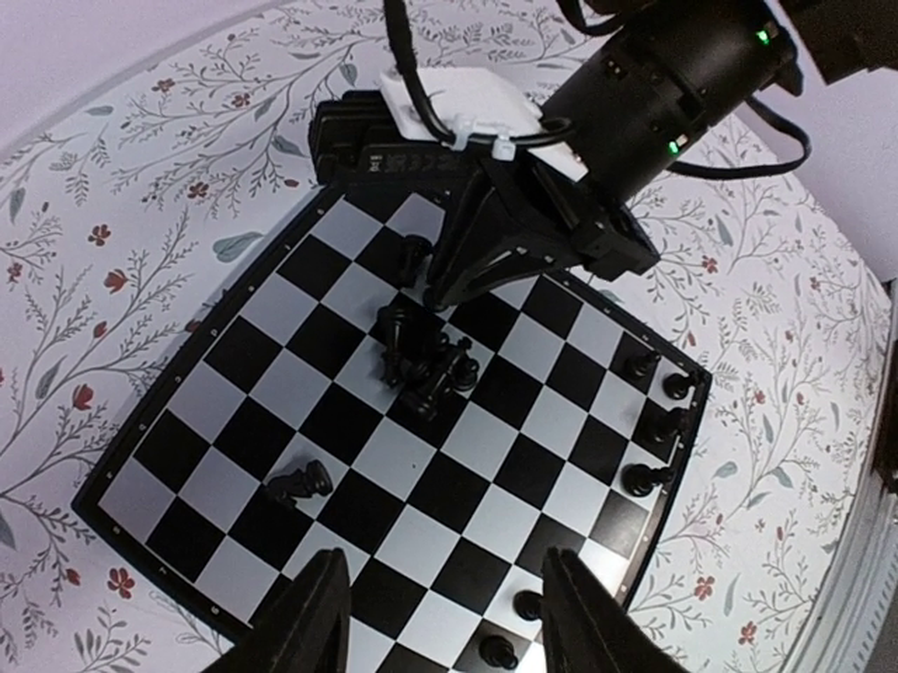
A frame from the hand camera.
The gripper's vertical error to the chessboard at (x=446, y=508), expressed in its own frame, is 90 millimeters down.
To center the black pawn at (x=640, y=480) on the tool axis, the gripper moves 108 millimeters right and 93 millimeters down.
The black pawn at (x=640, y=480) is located 187 millimeters from the end effector's fingertips.
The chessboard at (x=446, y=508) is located 138 millimeters from the end effector's fingertips.
